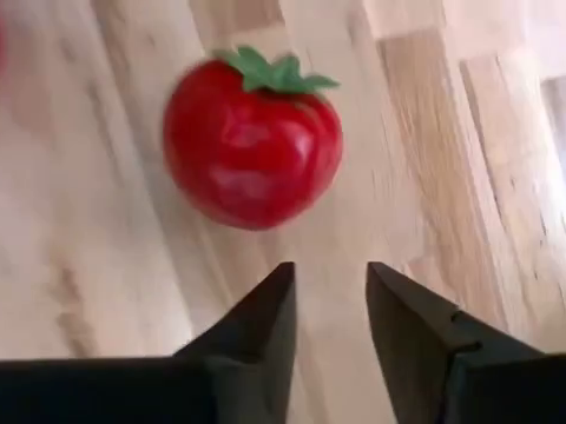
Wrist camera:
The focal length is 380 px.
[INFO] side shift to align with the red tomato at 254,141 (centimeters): 2.7 left
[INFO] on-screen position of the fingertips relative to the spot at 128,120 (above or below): below
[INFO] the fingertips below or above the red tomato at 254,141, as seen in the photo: below
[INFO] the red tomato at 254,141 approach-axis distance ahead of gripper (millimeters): 36
